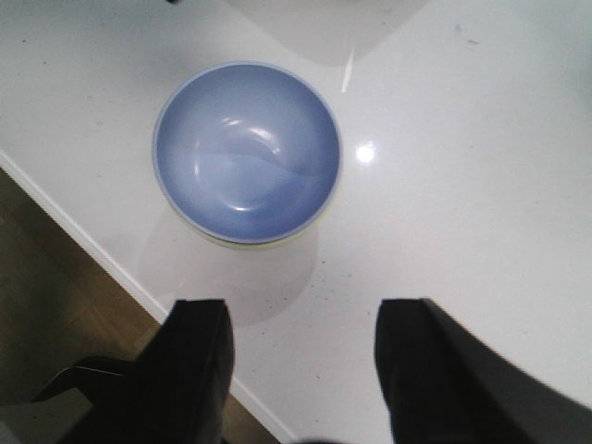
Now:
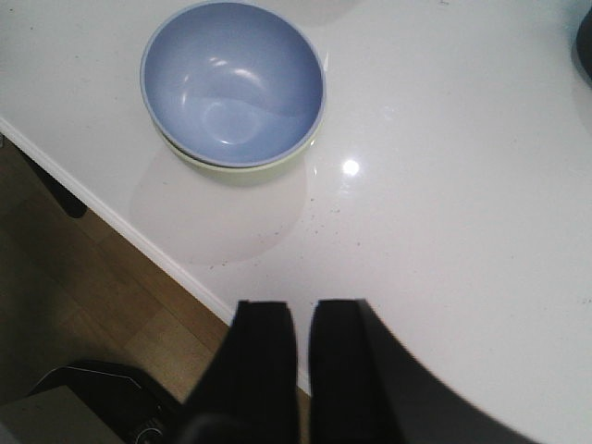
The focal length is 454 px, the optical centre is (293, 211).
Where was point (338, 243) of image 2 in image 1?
[347, 311]
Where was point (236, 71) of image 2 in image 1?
[250, 130]
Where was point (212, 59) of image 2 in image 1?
[226, 119]
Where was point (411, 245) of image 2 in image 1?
hidden
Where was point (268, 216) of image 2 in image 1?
[278, 280]
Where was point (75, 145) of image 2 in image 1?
[86, 196]
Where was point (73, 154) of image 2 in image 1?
[84, 205]
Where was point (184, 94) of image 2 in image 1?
[196, 154]
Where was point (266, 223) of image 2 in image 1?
[276, 287]
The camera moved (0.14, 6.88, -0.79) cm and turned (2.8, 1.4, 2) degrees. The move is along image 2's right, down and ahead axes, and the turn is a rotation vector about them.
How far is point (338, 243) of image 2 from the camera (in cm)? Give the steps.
Match in image 1: (347, 311)
Lens distortion: small
Corrected for the turn = (347, 311) rotated by (-2.8, -1.4, -2) degrees = (340, 332)
Parallax in y = 332 - 243 = 89 px
Pixels from centre = 332 - 211 = 121 px
Depth = (focal length × move down - pixels from centre × move ahead) / parallax = (454 × 6.88 - 121 × (-0.79)) / 89 = (3123.52 - (-95.59)) / 89 = 3219.11 / 89 = 36.2 cm
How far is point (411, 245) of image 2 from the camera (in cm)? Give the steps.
Match in image 1: hidden, so can't triangulate
Estimated depth ≈ 36.4 cm
